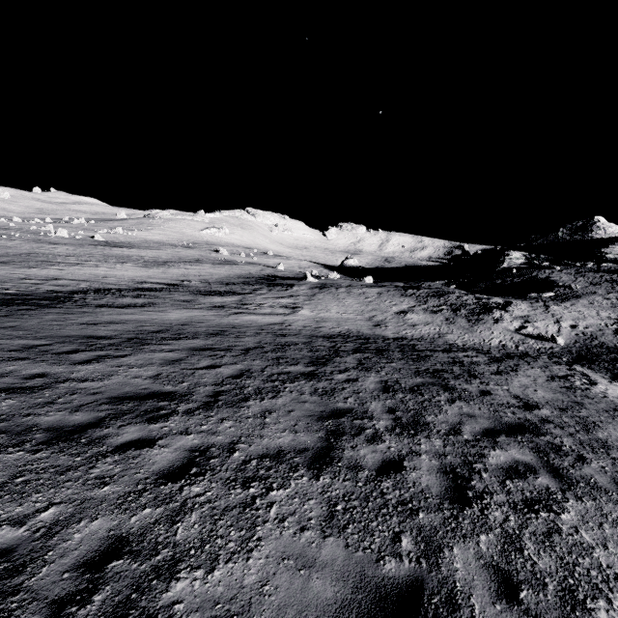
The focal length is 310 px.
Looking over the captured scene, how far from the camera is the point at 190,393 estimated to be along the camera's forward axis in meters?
7.12

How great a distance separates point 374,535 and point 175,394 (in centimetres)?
507

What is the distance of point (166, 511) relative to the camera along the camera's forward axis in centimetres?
372

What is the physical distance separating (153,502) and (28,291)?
65.0 feet

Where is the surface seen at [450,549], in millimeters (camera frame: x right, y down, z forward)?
(1656, 2820, 3617)

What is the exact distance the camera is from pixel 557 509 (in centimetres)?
453

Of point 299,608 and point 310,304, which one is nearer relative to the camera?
point 299,608

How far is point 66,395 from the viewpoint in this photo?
20.8 ft

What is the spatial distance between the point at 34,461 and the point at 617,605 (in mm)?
7155

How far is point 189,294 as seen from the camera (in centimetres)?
2309

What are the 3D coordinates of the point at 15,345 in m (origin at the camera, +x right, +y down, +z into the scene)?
(-8.57, 1.06, 9.03)

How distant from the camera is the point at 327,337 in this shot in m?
15.2

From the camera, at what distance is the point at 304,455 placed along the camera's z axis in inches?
205

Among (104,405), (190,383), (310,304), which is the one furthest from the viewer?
(310,304)

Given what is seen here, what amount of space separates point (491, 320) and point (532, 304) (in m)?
7.73

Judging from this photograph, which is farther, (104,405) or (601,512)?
(104,405)

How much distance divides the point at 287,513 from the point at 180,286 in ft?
83.7

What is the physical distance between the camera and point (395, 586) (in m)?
3.12

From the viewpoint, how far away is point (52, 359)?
8242mm

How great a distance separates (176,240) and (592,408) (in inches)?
3349

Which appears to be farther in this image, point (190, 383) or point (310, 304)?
point (310, 304)

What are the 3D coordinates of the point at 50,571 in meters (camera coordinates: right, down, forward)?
(-2.41, 2.45, 2.88)

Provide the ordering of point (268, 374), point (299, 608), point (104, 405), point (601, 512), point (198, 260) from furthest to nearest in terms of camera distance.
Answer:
point (198, 260) > point (268, 374) > point (104, 405) > point (601, 512) > point (299, 608)
